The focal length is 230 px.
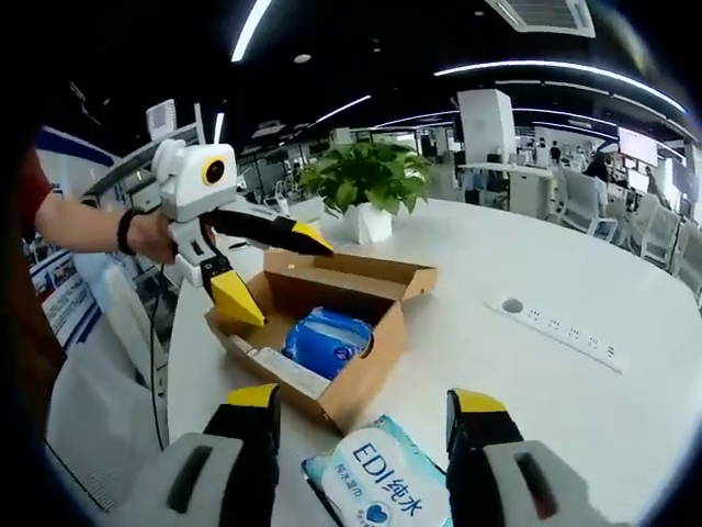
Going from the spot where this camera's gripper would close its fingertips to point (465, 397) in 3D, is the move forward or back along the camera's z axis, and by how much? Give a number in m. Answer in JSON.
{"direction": "back", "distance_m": 0.040}

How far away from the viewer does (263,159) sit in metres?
5.12

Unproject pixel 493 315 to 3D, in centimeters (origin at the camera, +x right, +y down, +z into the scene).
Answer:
(21.5, 5.6, 33.7)

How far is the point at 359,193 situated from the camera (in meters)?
0.57

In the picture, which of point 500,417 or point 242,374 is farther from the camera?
point 242,374

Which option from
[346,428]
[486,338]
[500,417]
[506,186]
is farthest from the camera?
[506,186]

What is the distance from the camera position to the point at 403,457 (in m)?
0.14

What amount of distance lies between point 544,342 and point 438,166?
5.75m

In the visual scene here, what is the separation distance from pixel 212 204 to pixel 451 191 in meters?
4.92

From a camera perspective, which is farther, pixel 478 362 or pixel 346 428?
pixel 478 362

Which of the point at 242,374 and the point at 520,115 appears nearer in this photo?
the point at 242,374

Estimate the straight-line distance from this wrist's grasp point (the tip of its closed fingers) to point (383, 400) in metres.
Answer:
0.16

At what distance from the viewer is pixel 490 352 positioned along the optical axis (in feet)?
0.91

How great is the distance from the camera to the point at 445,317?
1.177 feet

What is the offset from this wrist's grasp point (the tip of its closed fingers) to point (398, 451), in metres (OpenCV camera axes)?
(0.017, 0.079, 0.018)

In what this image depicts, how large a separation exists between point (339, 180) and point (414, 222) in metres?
0.34

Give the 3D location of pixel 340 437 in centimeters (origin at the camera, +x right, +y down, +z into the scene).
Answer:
(-2.6, 17.6, 21.8)

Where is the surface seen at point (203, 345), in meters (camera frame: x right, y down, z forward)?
(-0.339, 0.134, 0.392)

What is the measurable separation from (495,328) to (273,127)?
20.012 feet

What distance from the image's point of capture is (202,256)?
14.7cm

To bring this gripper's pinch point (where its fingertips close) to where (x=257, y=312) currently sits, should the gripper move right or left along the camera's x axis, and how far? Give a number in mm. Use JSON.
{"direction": "left", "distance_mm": 83}

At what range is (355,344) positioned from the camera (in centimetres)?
26.6

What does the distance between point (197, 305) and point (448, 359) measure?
0.66 meters

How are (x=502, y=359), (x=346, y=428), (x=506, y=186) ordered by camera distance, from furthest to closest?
(x=506, y=186)
(x=502, y=359)
(x=346, y=428)

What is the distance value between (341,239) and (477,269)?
1.476 feet

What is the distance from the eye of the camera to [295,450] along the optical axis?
205 mm

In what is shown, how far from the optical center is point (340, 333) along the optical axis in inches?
11.18
